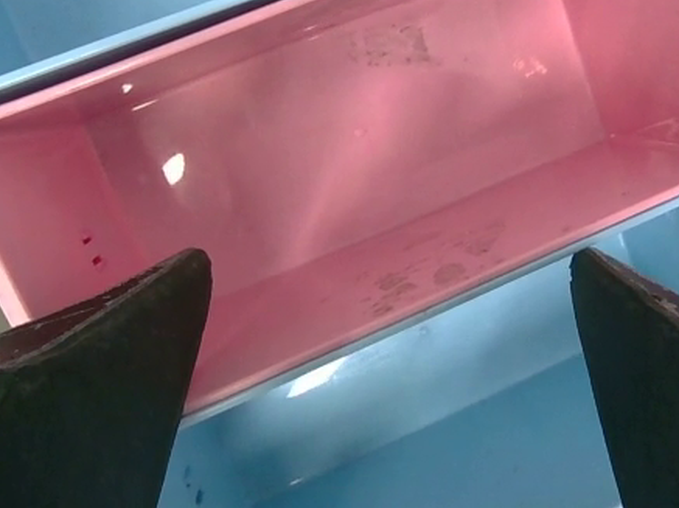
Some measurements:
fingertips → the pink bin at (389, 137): 6.1 cm
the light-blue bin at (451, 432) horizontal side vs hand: Right
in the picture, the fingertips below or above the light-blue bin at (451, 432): Above
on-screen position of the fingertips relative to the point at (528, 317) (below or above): Above
